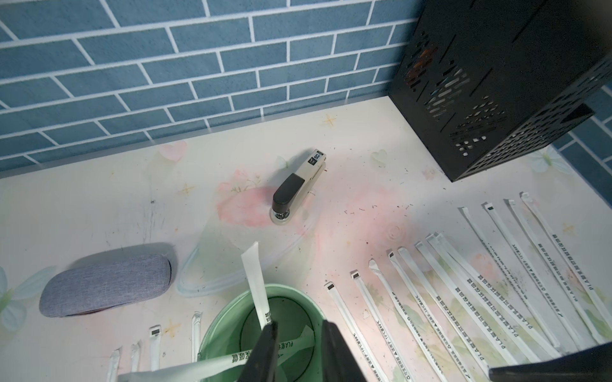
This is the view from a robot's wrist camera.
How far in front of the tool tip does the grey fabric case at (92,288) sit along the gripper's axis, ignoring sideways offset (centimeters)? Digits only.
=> 14.8
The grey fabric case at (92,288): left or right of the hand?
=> left
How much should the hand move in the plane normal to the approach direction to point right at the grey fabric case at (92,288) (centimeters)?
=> 27.8 left, then 13.6 down
